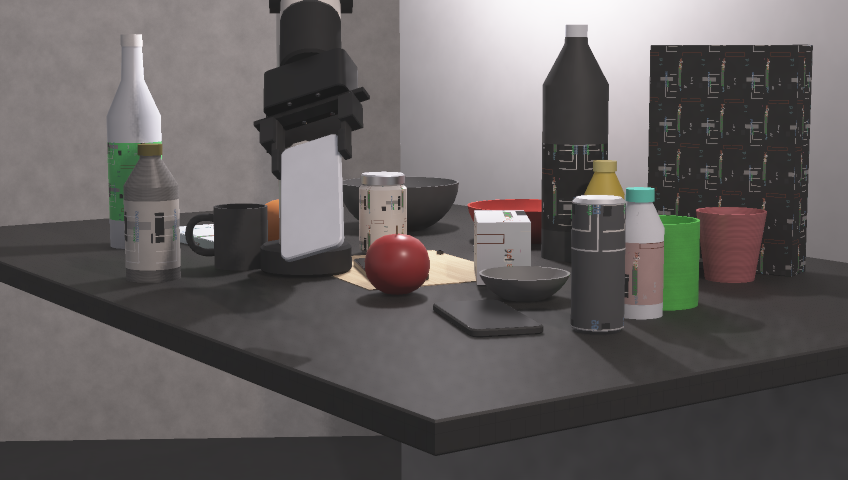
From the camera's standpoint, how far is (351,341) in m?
1.379

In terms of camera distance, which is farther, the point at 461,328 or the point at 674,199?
the point at 674,199

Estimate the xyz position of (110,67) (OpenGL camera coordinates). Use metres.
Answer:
(-0.881, 0.485, -4.009)

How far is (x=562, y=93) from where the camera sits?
186.3cm

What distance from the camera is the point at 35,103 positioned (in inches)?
157.97

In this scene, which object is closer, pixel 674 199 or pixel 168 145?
pixel 674 199

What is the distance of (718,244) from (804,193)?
15.3 centimetres

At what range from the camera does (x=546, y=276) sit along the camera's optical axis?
164.8 centimetres

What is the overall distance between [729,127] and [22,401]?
9.410 feet

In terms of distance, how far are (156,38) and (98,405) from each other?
1071 mm

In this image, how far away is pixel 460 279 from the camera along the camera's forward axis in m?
1.738

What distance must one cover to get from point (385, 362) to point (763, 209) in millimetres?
681

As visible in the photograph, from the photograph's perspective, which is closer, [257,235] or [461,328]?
[461,328]

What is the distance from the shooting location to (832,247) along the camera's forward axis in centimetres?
189.3

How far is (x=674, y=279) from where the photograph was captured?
60.40 inches

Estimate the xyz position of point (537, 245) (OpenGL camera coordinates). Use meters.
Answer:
(0.163, -0.008, -2.046)

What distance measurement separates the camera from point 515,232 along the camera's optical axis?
168.2 cm
